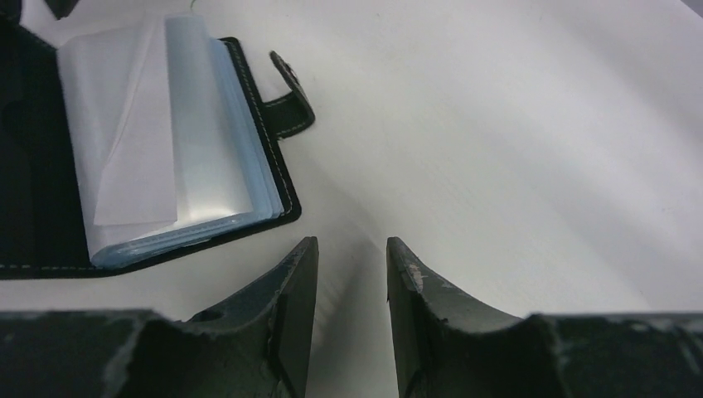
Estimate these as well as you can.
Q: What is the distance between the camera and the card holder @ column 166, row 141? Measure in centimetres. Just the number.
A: 12.8
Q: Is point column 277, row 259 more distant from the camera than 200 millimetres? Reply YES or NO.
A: NO.
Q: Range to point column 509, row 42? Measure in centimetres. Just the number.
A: 24.0
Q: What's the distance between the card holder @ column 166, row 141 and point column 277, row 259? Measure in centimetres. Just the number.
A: 6.1
